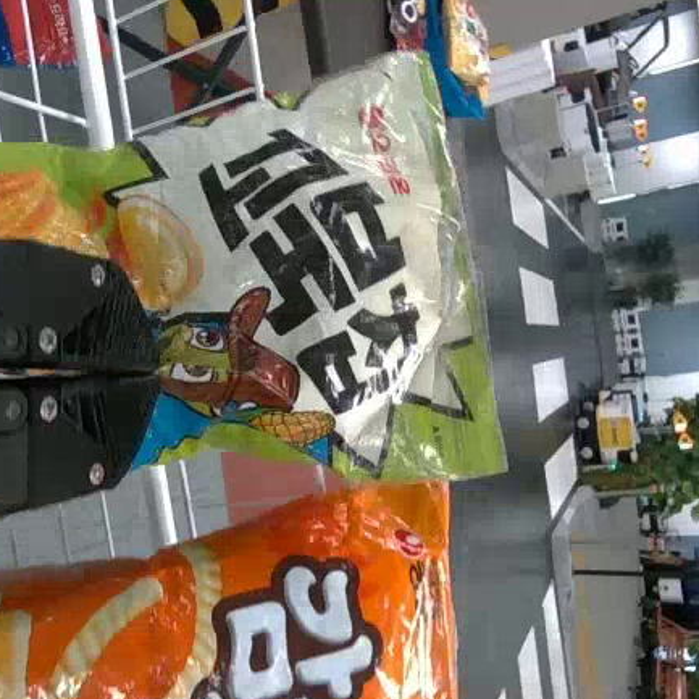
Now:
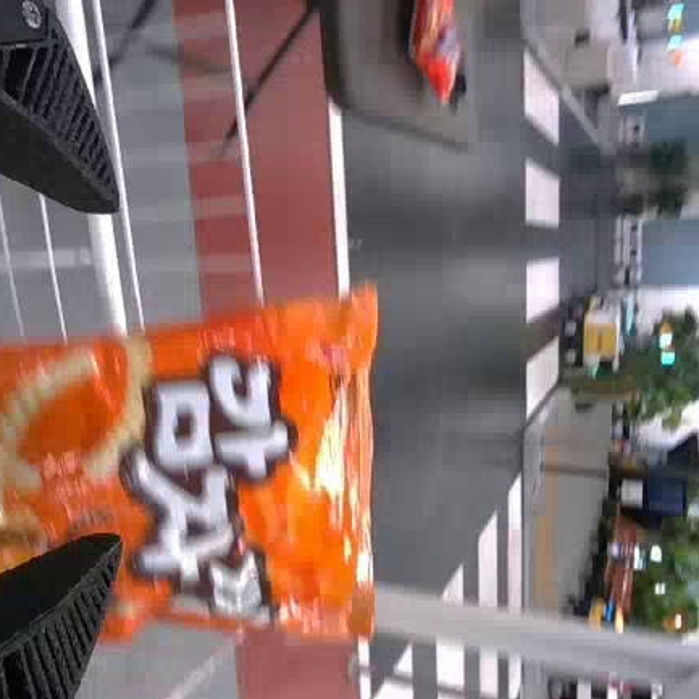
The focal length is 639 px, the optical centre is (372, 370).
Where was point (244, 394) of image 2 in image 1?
[323, 607]
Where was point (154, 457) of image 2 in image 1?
[229, 695]
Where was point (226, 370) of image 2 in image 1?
[301, 581]
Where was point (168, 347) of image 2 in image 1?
[236, 562]
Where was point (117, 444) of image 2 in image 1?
[187, 687]
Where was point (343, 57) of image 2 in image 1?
hidden
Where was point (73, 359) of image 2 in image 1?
[135, 590]
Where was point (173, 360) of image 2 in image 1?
[243, 578]
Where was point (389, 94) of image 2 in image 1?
hidden
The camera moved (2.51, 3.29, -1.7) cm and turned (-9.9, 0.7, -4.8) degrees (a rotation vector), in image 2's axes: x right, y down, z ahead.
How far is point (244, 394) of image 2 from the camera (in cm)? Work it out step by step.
Same point in image 1: (323, 607)
Lens distortion: small
Corrected for the turn = (323, 607) rotated by (9.9, -0.7, 4.8) degrees = (303, 483)
Parallax in y = 483 - 394 = 89 px
Pixels from centre = 483 - 370 = 113 px
Depth = (focal length * move down - pixels from centre * move ahead) / parallax = (639 * 3.29 - 113 * (-1.7)) / 89 = (2102.31 - (-192.1)) / 89 = 2294.41 / 89 = 25.8 cm
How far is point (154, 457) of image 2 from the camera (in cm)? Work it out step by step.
Same point in image 1: (229, 695)
Lens distortion: small
Corrected for the turn = (229, 695) rotated by (9.9, -0.7, 4.8) degrees = (210, 555)
Parallax in y = 555 - 457 = 98 px
Pixels from centre = 555 - 370 = 185 px
Depth = (focal length * move down - pixels from centre * move ahead) / parallax = (639 * 3.29 - 185 * (-1.7)) / 98 = (2102.31 - (-314.5)) / 98 = 2416.81 / 98 = 24.7 cm
